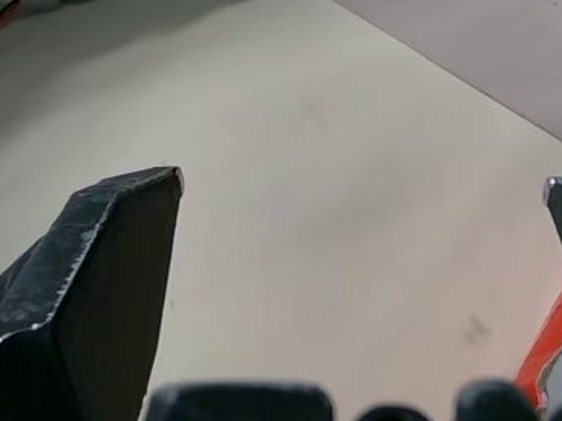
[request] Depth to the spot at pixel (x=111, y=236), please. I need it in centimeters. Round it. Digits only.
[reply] 7
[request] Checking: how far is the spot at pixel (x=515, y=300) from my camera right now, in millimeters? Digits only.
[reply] 246
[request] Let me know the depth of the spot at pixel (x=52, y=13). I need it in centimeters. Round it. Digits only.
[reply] 44
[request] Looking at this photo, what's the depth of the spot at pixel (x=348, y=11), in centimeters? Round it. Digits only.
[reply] 40
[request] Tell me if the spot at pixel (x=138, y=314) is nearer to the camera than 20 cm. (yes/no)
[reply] Yes
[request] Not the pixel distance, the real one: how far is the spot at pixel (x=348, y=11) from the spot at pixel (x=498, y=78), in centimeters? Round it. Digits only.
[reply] 12
